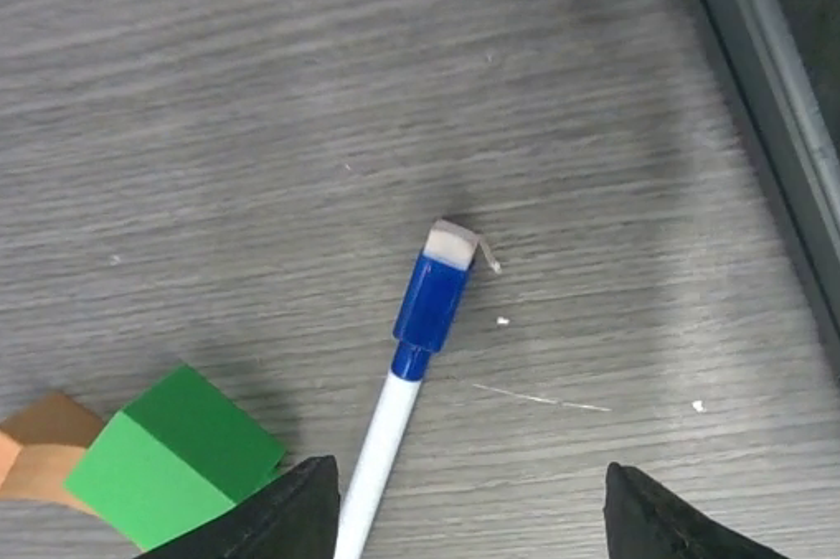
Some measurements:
**Between the green block at (182, 455) and the blue pen cap at (444, 258), how far is it? Tell me briefly.**
Estimated: 8.3 cm.

**From this photo, how wide is the blue pen cap at (444, 258)? Tell me briefly.**
1.3 cm wide.

**Longest side of the blue pen cap at (444, 258) — how long? Tell me briefly.**
I'd say 4.1 cm.

**What depth would a depth sensor at the camera report for the blue pen cap at (444, 258)? Tell me briefly.**
17.0 cm or so.

